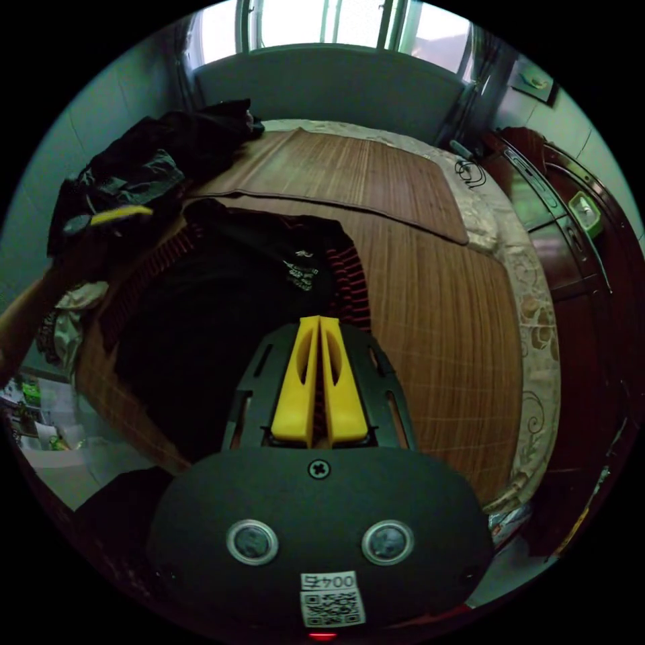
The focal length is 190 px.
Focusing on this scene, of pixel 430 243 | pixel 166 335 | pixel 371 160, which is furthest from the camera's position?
pixel 371 160

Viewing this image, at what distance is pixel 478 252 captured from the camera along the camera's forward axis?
56.7 cm

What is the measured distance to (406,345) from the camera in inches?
17.56

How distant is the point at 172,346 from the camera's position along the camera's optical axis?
0.411 m

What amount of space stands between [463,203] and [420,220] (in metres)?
0.420

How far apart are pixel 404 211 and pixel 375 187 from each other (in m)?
0.161

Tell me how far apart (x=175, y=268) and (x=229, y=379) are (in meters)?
0.411

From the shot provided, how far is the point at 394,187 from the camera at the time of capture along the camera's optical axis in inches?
25.20

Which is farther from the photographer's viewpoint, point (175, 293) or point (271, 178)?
point (271, 178)

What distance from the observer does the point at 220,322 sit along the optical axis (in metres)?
0.437

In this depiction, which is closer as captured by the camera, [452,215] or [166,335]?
[166,335]

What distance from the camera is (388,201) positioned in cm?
60.3

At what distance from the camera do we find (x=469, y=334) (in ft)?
1.530

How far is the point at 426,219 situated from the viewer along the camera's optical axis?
59.1cm

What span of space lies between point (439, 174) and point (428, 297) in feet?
3.021

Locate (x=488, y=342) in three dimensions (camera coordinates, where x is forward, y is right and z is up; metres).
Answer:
(0.463, 0.528, -0.052)

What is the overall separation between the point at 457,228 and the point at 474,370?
0.566 metres

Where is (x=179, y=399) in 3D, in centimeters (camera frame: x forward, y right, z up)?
(38.0, -37.8, -19.0)

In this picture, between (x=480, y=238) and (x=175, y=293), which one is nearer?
(x=175, y=293)

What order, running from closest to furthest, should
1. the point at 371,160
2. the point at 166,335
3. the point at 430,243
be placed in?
1. the point at 166,335
2. the point at 430,243
3. the point at 371,160

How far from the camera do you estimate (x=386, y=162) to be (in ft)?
2.354

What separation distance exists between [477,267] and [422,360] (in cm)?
45.9

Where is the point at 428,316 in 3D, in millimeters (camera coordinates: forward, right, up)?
(473, 288, 28)
